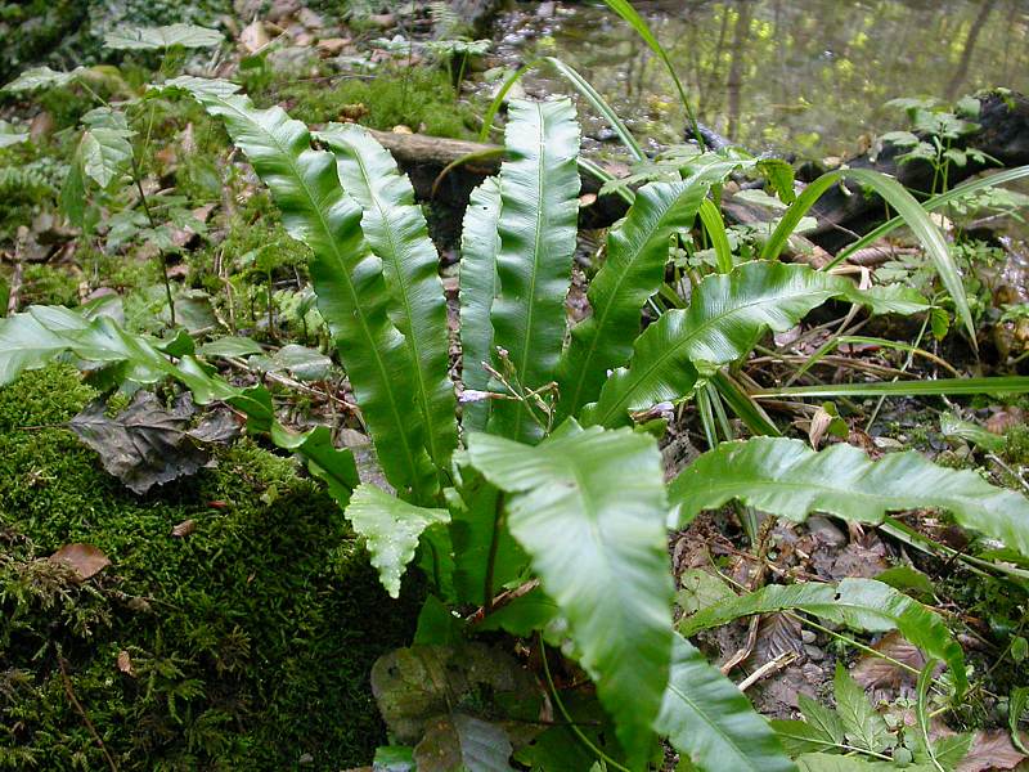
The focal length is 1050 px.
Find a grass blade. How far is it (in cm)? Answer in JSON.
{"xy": [903, 212], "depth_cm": 87.8}
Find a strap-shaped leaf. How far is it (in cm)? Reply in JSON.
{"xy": [337, 281], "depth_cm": 76.9}
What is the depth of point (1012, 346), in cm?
111.1
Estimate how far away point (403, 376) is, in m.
0.78
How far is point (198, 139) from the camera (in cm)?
125.2
